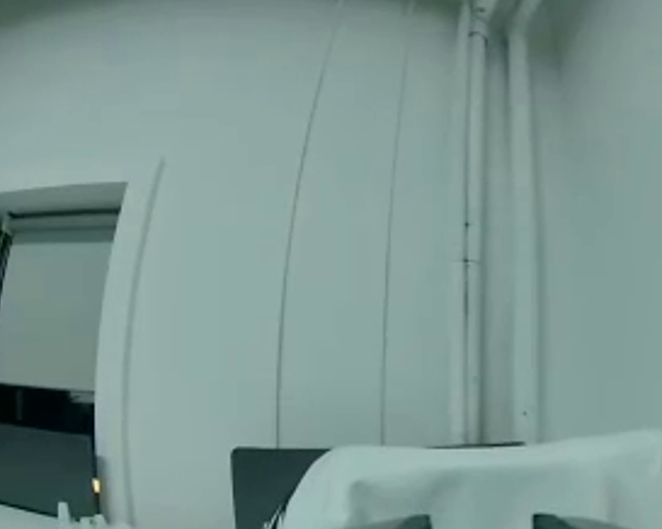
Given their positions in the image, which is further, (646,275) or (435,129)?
(435,129)

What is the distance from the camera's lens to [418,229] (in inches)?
45.96

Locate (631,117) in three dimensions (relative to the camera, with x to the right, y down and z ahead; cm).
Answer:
(88.5, -53.1, 88.7)

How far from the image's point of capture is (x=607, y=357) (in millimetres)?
881

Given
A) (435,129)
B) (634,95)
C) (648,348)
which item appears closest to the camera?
(648,348)

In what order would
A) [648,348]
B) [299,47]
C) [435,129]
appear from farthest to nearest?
[299,47], [435,129], [648,348]

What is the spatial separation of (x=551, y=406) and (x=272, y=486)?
87.8 cm

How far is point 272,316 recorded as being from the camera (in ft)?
3.671

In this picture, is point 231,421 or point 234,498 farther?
point 231,421

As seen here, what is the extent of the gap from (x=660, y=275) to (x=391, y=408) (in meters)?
0.865

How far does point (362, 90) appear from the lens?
134.0cm

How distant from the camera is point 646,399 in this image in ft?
2.222

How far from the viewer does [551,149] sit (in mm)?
1254

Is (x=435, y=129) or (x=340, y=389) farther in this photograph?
(x=435, y=129)

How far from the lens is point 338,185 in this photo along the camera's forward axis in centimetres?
122.9

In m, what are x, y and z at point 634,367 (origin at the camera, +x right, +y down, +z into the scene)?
(0.828, 0.272, 0.752)

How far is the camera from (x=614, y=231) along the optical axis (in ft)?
3.043

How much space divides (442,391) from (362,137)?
88.1 cm

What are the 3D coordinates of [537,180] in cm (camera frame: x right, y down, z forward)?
(72.4, -34.2, 121.2)

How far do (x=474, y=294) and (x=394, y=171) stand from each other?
0.496 m

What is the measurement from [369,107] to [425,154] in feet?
0.861

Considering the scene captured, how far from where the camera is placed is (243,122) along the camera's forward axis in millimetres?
1320

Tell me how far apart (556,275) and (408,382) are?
64.0 centimetres
